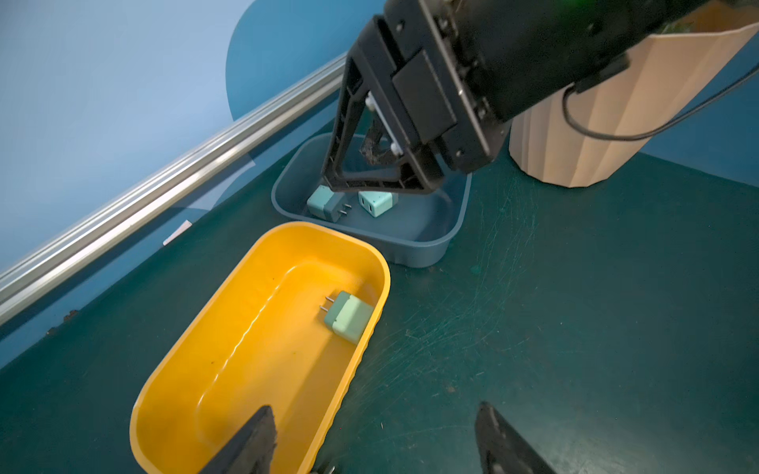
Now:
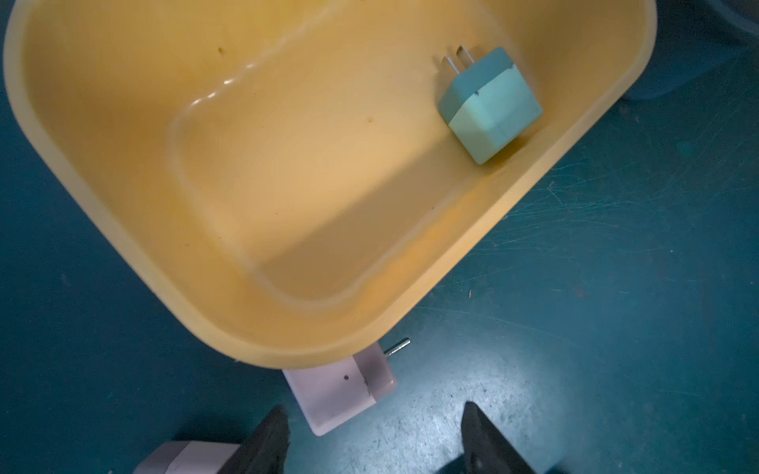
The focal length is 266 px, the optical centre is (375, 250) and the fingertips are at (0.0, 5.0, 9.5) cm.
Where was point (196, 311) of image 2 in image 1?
out of view
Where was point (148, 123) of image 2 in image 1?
[182, 422]
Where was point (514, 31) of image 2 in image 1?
[354, 271]
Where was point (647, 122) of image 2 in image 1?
[447, 267]
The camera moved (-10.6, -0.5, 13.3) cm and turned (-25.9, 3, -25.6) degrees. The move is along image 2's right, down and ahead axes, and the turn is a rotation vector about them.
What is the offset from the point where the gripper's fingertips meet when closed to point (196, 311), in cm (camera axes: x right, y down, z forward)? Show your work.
In image 1: out of view, so can't triangulate
Depth by eye: about 8.7 cm
Right of the camera = (x - centre x) * depth / focal length = (196 - 375) * 8.7 / 266 = -5.9 cm
Down from the camera = (y - centre y) * depth / focal length = (311 - 250) * 8.7 / 266 = 2.0 cm
From the fingertips = (right, down, depth) - fingertips = (-5.9, 2.0, 8.7) - (0.0, 5.0, 9.5) = (-5.9, -3.0, -0.8) cm
Would the fingertips close on that exact spot? no
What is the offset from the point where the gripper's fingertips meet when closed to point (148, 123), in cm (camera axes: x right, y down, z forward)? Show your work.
In image 1: (182, 422)
Lens distortion: small, but non-square pixels can throw off triangulation
Depth by eye: about 12.5 cm
Right of the camera: about -10.7 cm
Down from the camera: about -5.7 cm
From the fingertips = (right, down, depth) - fingertips = (-10.7, -5.7, 12.5) - (0.0, 5.0, 9.5) = (-10.7, -10.7, 3.0) cm
Would the fingertips close on that exact spot? no
